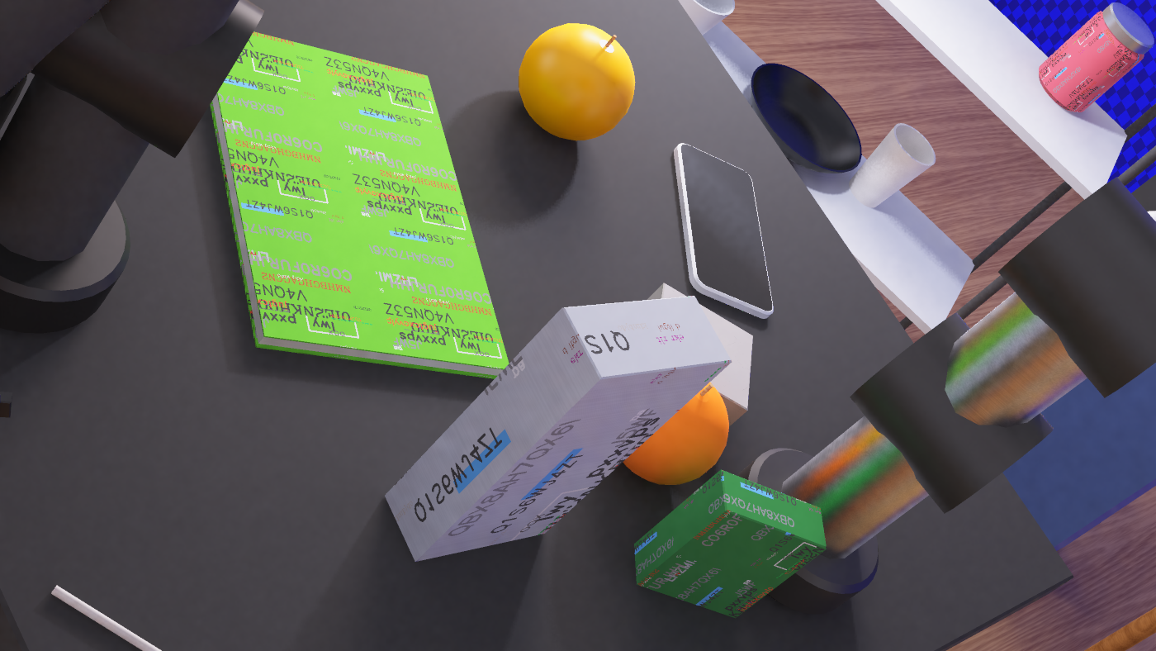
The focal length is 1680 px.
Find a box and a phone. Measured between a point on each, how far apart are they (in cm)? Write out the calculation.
Box: pixel (556, 423), depth: about 80.5 cm
Phone: pixel (722, 232), depth: about 122.4 cm
Difference in the image plane: about 16.3 cm
Depth difference = 122.4 - 80.5 = 41.9 cm
Distance = sqrt(difference in the image plane^2 + depth difference^2) = sqrt(16.3^2 + 41.9^2) = 45.0 cm
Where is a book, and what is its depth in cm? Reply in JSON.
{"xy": [350, 213], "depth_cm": 100.5}
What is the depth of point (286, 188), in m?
0.986
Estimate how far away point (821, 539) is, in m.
0.952
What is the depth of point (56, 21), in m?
0.688
